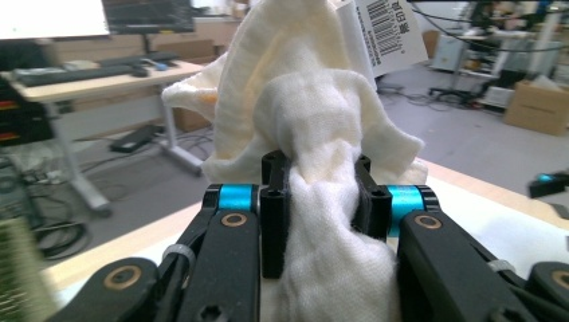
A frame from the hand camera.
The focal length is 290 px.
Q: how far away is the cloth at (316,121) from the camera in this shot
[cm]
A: That's 10.7 centimeters.
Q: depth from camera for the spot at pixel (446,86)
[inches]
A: I'd say 151.2 inches.
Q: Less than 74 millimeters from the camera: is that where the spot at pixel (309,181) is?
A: no
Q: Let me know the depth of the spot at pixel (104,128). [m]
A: Approximately 1.666 meters.
